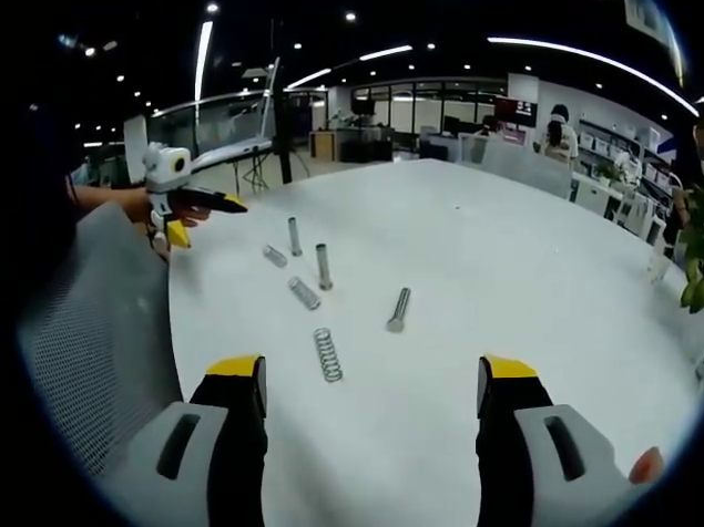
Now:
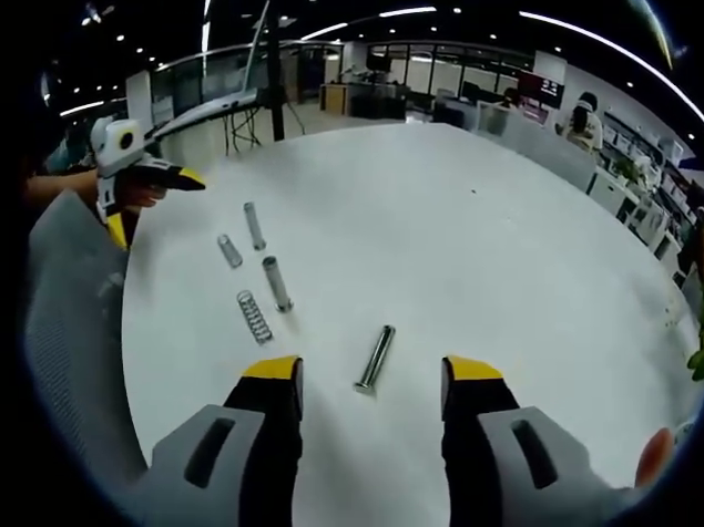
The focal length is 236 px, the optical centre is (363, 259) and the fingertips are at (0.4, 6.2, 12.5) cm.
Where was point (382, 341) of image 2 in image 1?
[402, 295]
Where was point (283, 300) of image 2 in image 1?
[326, 281]
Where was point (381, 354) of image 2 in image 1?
[403, 302]
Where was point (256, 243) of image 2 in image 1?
[295, 250]
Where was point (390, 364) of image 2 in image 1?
[410, 310]
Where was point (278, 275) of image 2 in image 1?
[325, 258]
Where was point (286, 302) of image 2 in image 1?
[328, 283]
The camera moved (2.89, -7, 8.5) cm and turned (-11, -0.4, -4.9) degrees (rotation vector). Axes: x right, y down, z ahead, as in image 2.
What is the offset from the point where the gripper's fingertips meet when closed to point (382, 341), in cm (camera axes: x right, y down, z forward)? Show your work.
Match in image 1: (402, 295)
Lens distortion: small
With the camera's turn undone = (402, 295) rotated by (11, 0.4, 4.9) degrees = (402, 253)
Parallax in y = 253 − 341 = -88 px
Pixels from centre = 253 − 259 = -6 px
Depth = (focal length × move down − pixels from centre × move ahead) / parallax = (236 × (-7) − (-6) × 8.5) / (-88) = (-1652 − (-51)) / (-88) = -1601 / (-88) = 18.2 cm
Right of the camera ≈ 1.5 cm
Down from the camera ≈ 6.6 cm
Offset = (right, down, depth) − fingertips = (1.5, 6.6, 18.2) − (0.4, 6.2, 12.5) = (1.1, 0.4, 5.7) cm
Between the fingers? no
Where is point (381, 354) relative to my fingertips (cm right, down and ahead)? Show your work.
Match in image 1: (403, 302)
Lens distortion: small
With the camera's turn undone = (403, 302) rotated by (11, 0.4, 4.9) degrees = (402, 260)
Parallax in y = 260 − 354 = -94 px
Pixels from centre = 260 − 259 = 1 px
Depth = (focal length × move down − pixels from centre × move ahead) / parallax = (236 × (-7) − 1 × 8.5) / (-94) = (-1652 − 8.5) / (-94) = -1660.5 / (-94) = 17.7 cm
Right of the camera ≈ 1.5 cm
Down from the camera ≈ 7.6 cm
Offset = (right, down, depth) − fingertips = (1.5, 7.6, 17.7) − (0.4, 6.2, 12.5) = (1.1, 1.4, 5.2) cm
Between the fingers? no
